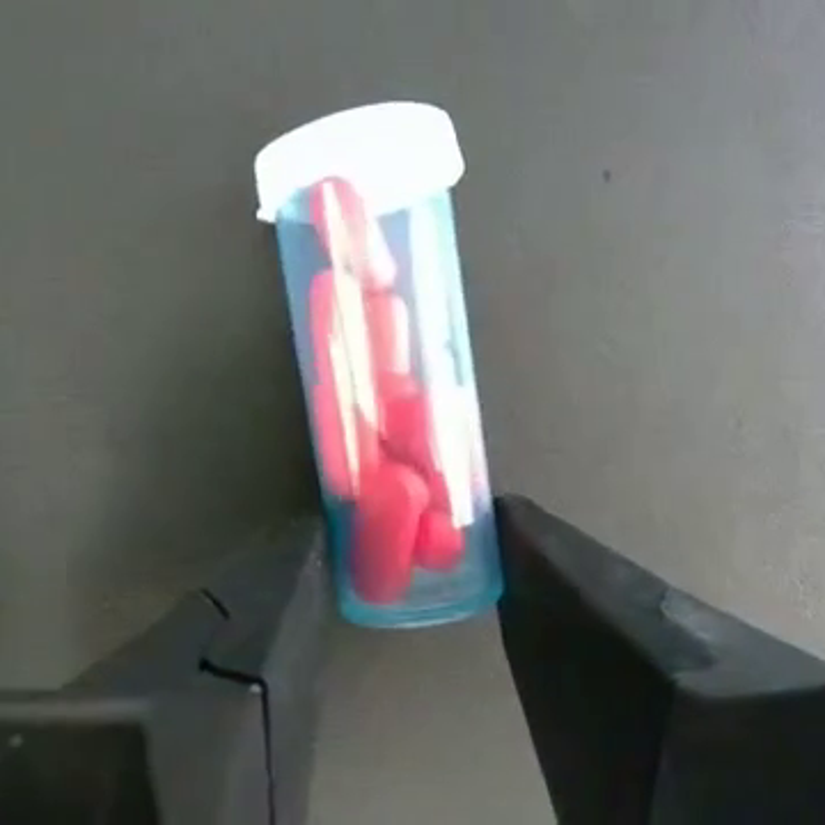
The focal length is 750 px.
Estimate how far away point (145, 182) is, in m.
0.11
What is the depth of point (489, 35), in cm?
11.6
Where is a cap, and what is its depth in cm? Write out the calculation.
Position in the image: (383, 145)
Edges: (256, 167), (459, 151)
Size in pixels = √((459 − 256)² + (167 − 151)²) = 204 px
Real size ≈ 2.7 cm
Distance = focal length × real size / size in pixels = 750 × 2.7 / 204 = 9.9 cm
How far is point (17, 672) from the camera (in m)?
0.10
